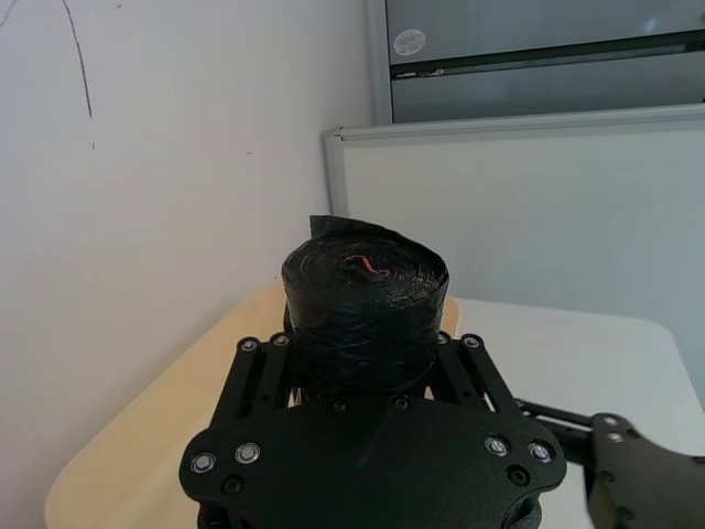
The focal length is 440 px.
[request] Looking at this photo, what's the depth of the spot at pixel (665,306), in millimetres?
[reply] 723
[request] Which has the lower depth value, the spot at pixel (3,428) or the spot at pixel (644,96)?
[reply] spot at pixel (3,428)
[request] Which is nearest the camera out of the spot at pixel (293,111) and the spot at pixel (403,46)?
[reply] spot at pixel (293,111)
